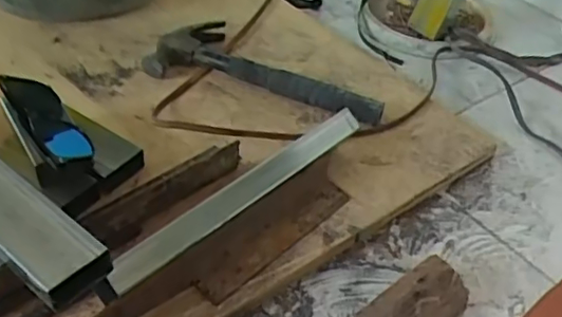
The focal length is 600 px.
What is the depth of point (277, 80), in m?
0.708
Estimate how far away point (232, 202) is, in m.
0.515
